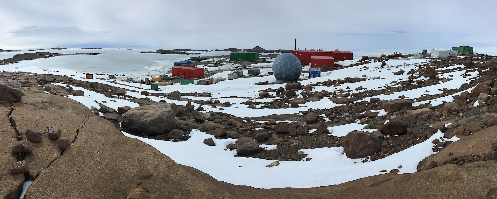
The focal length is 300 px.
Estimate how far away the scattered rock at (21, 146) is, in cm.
431.2
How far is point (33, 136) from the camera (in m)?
4.707
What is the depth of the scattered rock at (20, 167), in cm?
394.7
